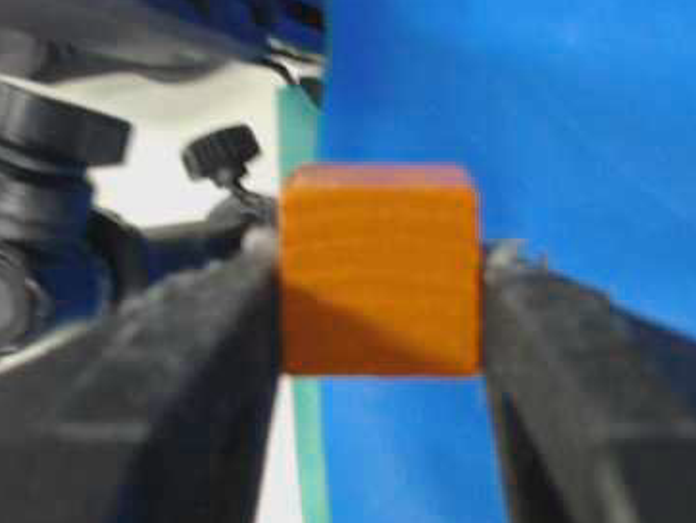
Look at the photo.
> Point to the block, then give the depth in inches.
[379, 272], 6 inches
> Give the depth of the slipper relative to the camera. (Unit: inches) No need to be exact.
I don't see any slipper in this image.
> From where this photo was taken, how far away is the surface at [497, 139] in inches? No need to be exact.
approx. 16 inches
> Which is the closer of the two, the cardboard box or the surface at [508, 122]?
I can't tell, because I don't see any cardboard box.
